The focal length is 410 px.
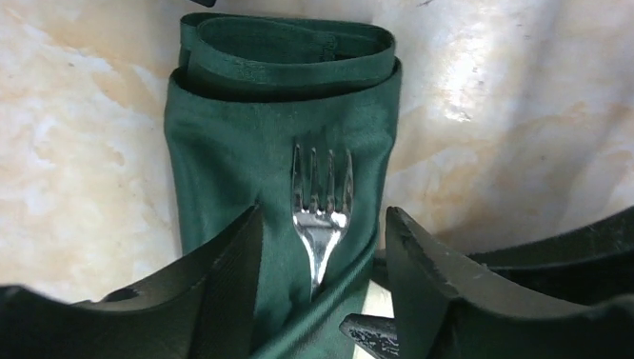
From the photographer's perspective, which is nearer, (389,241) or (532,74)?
(389,241)

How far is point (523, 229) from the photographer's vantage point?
0.673ft

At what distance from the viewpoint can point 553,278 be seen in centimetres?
16.4

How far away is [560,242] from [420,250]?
10.1 cm

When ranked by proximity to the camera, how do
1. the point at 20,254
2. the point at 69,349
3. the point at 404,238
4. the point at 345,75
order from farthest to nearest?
the point at 20,254 → the point at 345,75 → the point at 404,238 → the point at 69,349

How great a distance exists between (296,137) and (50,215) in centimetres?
12.5

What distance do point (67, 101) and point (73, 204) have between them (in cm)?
4.9

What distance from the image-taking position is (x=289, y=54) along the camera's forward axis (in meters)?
0.148

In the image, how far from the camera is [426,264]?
0.094 metres

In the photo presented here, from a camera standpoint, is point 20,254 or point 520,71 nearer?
point 520,71

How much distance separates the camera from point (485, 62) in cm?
16.4

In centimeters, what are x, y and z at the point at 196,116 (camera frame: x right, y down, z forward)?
(-4.2, -2.2, 14.2)

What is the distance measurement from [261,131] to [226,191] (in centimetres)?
3.0

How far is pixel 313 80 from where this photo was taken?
0.137 metres

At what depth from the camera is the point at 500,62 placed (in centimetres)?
16.4

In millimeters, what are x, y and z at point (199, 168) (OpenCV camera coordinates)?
(-44, -4, 153)

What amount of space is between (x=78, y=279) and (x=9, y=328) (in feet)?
0.651

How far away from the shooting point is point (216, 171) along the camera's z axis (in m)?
0.155

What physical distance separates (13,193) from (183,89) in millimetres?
104

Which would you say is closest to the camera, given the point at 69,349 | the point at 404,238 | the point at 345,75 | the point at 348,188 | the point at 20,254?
the point at 69,349

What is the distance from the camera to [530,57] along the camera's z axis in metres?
0.164

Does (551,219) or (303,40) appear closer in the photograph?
(303,40)

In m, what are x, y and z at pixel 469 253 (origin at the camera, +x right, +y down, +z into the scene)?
(0.079, 0.038, 0.211)
